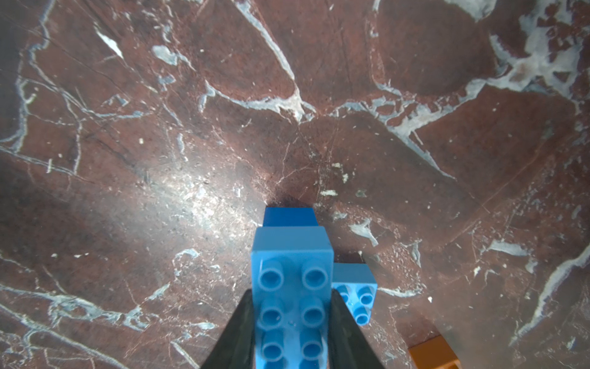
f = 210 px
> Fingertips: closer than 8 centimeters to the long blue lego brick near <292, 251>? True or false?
True.
